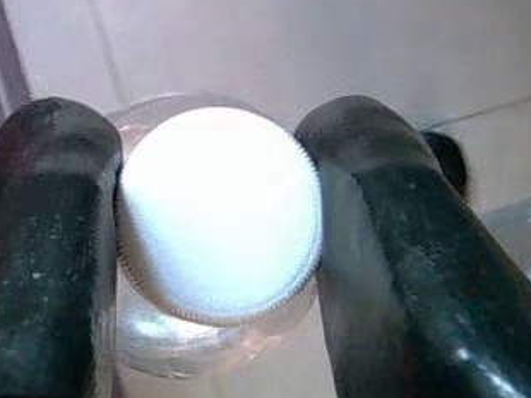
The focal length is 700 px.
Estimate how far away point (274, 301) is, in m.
0.084
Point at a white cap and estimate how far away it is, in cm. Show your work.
Position in the image: (220, 196)
Edge pixels: (220, 107), (220, 323)
Apparent span = 323 - 107 = 216 px
Actual span ≈ 2.7 cm
Depth = focal length * actual span / apparent span = 700 * 2.7 / 216 = 8.8 cm
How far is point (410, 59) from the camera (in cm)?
64.6
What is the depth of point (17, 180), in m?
0.078
